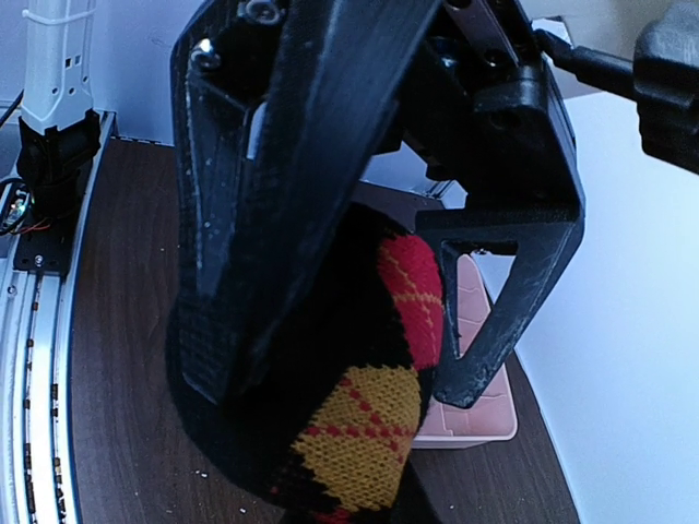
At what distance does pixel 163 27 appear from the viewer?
1.359ft

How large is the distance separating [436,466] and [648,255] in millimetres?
477

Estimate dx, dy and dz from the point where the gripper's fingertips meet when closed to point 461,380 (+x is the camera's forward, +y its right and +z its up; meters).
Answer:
(0.024, 0.034, 0.014)

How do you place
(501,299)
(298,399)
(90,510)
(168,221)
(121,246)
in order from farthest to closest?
(168,221) → (121,246) → (90,510) → (501,299) → (298,399)

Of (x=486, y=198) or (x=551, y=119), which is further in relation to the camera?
(x=486, y=198)

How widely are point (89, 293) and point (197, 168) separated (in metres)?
0.379

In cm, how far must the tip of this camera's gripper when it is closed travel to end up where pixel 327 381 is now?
4.2

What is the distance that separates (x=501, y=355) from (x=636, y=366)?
58.1cm

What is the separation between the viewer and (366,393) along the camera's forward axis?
0.221ft

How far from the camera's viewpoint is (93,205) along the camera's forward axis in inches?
15.38

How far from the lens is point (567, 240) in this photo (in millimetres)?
111

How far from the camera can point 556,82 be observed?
0.095 m

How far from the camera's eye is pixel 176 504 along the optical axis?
10.29 inches

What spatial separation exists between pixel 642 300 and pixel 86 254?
807mm

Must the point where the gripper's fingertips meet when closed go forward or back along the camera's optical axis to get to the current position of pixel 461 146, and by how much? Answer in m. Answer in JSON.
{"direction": "forward", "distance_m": 0.018}

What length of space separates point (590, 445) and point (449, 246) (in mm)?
639

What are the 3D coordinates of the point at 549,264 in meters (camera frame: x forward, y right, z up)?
(0.112, 0.065, -0.002)

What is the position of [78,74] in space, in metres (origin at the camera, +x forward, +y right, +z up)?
(0.235, -0.245, 0.163)

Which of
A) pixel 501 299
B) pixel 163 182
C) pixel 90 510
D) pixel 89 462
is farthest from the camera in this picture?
pixel 163 182

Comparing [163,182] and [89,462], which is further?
[163,182]

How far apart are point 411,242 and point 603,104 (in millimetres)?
711

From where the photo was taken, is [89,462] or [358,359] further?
[89,462]

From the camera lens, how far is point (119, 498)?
9.30 inches

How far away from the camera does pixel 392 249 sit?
0.088 metres

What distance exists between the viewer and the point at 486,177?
0.399 feet

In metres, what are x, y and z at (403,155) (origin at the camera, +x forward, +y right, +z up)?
(0.781, 0.106, 0.225)

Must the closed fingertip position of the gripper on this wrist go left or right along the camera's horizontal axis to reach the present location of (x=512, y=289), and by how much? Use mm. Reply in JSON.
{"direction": "right", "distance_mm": 52}
